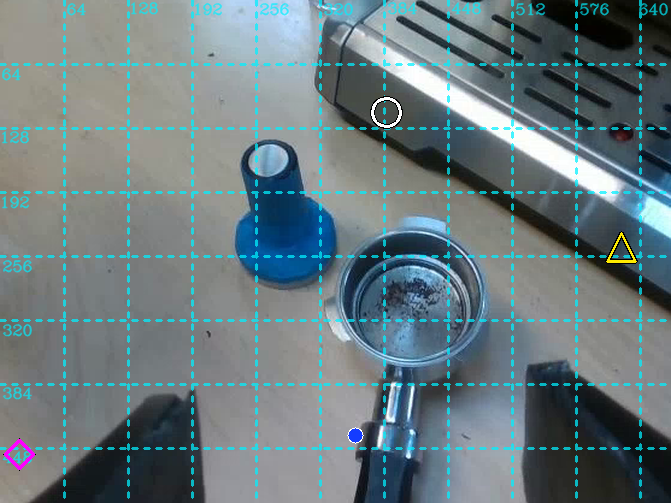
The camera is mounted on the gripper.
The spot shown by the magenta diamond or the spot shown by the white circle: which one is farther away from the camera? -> the spot shown by the white circle
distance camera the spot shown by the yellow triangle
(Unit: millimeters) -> approximately 328 mm
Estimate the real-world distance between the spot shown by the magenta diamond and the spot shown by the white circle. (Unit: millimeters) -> approximately 240 mm
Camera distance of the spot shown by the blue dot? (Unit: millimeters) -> approximately 324 mm
